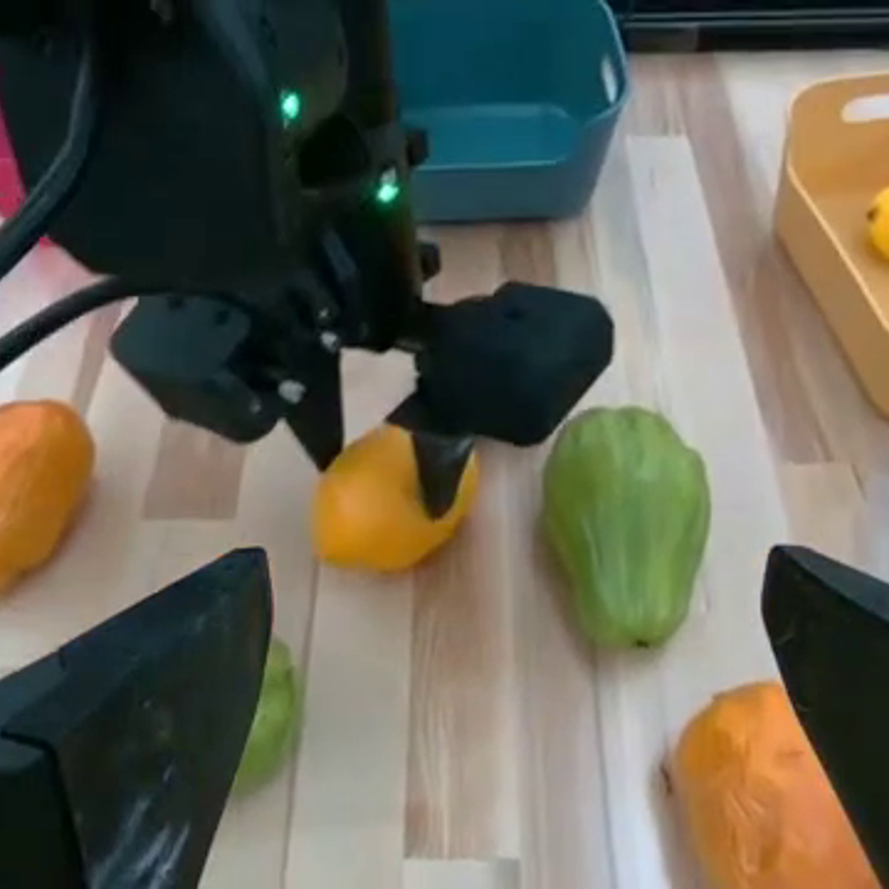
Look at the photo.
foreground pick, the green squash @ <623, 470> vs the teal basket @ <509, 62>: the green squash
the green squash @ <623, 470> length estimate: 4 inches
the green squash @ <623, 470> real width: 3 inches
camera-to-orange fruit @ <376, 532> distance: 13 inches
